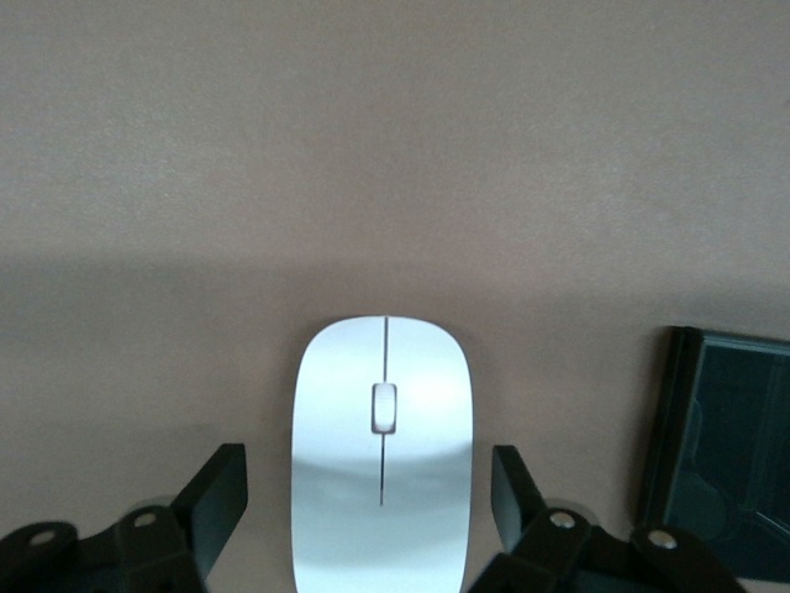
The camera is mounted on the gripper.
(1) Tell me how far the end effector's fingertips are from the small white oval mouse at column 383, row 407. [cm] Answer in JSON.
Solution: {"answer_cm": 3.7}
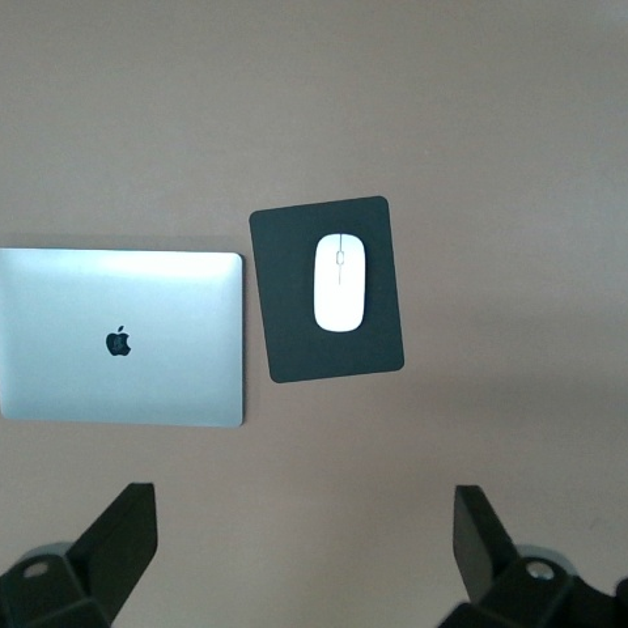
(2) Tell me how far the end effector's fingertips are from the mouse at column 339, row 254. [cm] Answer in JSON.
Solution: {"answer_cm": 43.8}
